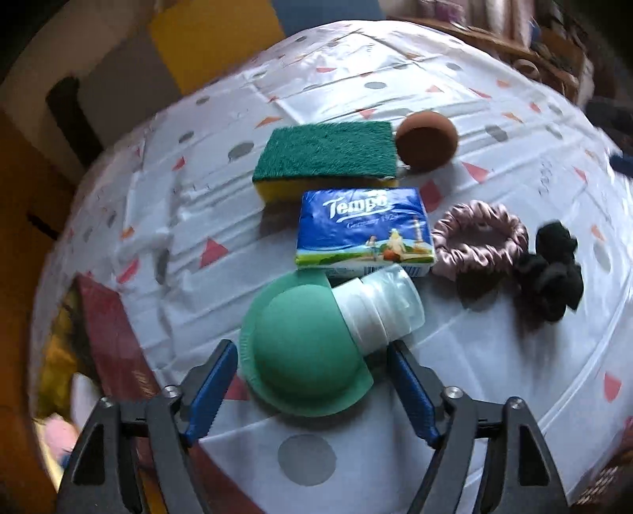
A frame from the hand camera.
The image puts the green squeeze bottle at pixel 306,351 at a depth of 10.0 cm.
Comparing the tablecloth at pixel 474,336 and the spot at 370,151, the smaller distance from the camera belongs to the tablecloth at pixel 474,336.
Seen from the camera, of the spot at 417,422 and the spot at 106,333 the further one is the spot at 106,333.
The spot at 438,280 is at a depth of 13.0 cm.
